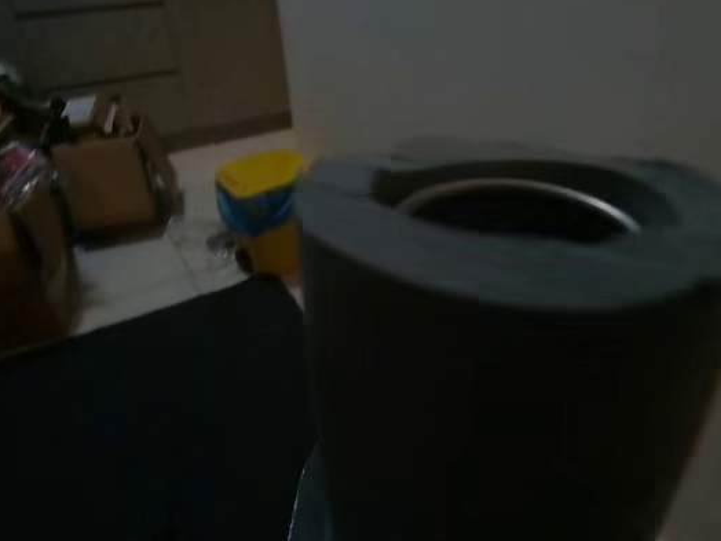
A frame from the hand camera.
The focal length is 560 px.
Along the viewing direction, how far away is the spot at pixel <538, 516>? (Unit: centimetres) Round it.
That's 10 cm.
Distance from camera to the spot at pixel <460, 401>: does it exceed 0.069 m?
Yep.
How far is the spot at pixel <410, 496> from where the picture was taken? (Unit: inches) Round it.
About 4 in from the camera.
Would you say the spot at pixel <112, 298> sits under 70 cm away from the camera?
Nope.
